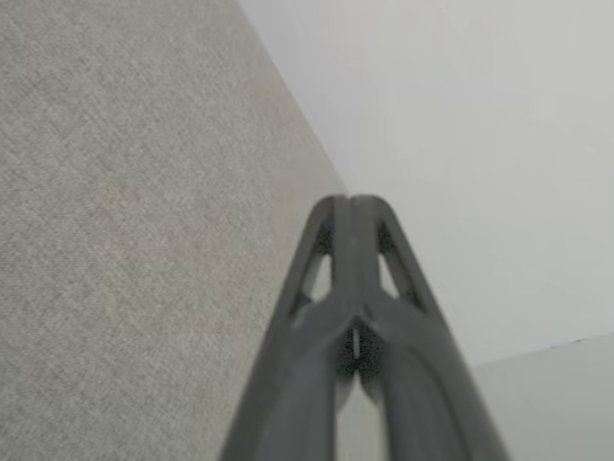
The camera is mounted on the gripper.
Along the camera's viewing axis, the spot at pixel (587, 118) is 66.8cm out.
The spot at pixel (457, 24) and the spot at pixel (608, 221) differ in depth, and the closer of them is the spot at pixel (457, 24).
The z-distance from the camera to the spot at pixel (457, 294) is 87.4cm.
The photo places the spot at pixel (111, 77) at a depth of 27.2cm.
The spot at pixel (24, 164) lies at roughly 22.2cm from the camera.
